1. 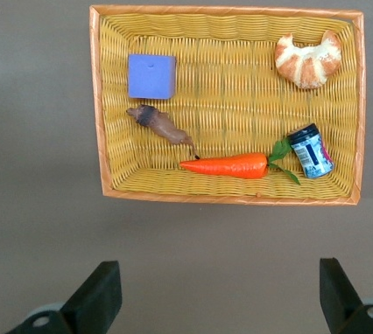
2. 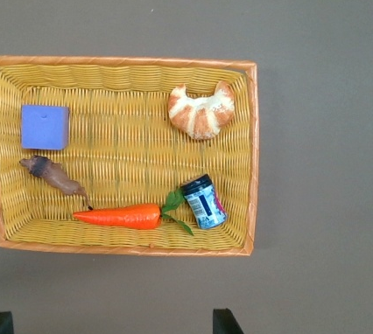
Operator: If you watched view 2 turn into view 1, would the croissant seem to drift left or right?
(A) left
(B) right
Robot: (B) right
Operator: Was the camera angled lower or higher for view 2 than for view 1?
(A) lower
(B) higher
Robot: (B) higher
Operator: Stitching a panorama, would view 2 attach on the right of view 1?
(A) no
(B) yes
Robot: (B) yes
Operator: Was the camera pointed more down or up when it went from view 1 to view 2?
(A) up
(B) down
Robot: (A) up
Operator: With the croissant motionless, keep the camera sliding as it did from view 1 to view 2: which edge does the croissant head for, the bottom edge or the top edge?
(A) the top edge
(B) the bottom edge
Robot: (B) the bottom edge
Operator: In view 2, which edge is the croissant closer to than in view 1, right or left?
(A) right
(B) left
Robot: (B) left
